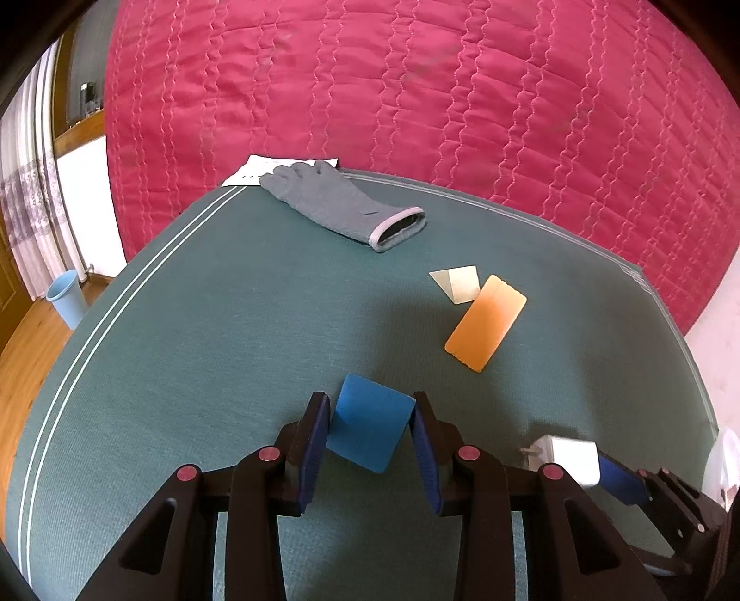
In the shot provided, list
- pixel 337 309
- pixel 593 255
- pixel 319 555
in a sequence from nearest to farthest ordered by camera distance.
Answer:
pixel 319 555 → pixel 337 309 → pixel 593 255

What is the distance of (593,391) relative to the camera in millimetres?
174

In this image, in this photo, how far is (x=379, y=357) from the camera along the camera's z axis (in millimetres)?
172

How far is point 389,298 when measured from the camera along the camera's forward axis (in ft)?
0.679

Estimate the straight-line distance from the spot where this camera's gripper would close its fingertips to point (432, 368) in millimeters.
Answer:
56

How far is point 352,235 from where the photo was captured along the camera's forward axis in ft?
0.767

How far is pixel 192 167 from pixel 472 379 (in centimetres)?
54.3

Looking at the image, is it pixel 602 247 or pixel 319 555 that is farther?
pixel 602 247

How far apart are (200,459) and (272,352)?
7.5 cm

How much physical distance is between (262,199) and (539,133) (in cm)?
41.1

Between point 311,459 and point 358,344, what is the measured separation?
0.098m

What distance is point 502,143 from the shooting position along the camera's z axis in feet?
1.097

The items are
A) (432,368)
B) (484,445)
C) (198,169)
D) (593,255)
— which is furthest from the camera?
(198,169)

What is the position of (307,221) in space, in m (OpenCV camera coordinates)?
(-0.063, -0.102, 0.265)

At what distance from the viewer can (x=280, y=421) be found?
0.444ft

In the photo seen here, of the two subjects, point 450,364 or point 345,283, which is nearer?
point 450,364

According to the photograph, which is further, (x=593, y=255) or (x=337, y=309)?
(x=593, y=255)

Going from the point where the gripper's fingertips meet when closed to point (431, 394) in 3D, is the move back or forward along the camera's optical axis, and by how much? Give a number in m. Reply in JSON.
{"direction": "forward", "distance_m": 0.029}

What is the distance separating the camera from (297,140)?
0.361m

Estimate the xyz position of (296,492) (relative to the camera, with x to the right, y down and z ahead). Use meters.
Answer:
(-0.021, 0.047, 0.068)

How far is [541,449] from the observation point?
4.87 inches

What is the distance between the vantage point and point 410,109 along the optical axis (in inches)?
12.61

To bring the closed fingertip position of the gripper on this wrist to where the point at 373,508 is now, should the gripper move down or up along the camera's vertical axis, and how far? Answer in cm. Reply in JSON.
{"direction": "down", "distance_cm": 5.0}

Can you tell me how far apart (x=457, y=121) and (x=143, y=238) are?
681mm

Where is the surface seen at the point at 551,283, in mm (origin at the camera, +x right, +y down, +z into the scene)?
(195, -45, 264)

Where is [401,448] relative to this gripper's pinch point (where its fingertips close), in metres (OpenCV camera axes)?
(0.015, 0.028, 0.004)

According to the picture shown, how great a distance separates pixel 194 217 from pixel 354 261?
0.634 ft
